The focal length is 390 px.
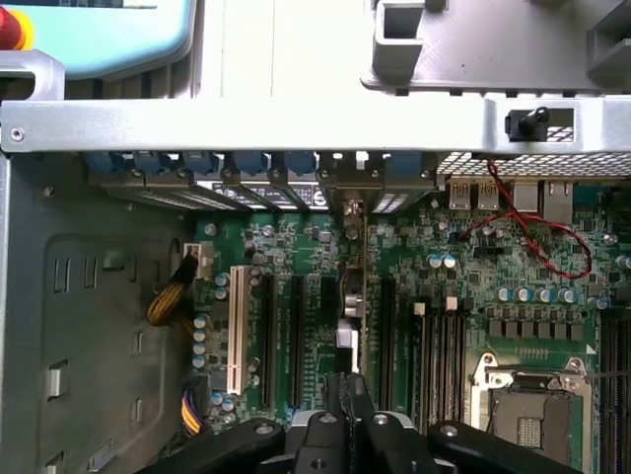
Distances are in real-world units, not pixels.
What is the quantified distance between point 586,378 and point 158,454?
0.28 m

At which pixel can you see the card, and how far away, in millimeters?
(353, 256), 270 millimeters

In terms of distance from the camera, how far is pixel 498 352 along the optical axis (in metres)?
0.26

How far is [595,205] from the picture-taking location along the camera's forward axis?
0.839ft

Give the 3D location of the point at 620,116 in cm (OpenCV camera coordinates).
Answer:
(9.0, -3.7, 11.3)

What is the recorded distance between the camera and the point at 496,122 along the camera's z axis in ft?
0.38

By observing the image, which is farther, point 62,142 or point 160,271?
point 160,271

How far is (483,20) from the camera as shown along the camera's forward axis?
0.28 metres

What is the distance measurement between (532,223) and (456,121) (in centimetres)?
17.9

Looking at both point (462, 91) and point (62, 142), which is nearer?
point (62, 142)

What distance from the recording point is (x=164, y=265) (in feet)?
0.81

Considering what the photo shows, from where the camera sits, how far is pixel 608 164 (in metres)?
0.19

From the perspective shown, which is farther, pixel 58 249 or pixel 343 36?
pixel 343 36

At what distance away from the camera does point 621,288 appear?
0.830ft

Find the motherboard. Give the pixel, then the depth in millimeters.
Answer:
[474,276], 262 millimeters

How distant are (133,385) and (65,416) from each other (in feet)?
0.18

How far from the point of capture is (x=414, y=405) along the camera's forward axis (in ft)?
0.86

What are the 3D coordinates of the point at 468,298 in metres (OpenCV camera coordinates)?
(0.097, 0.036, 0.245)

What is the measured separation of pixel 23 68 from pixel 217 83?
0.509 feet
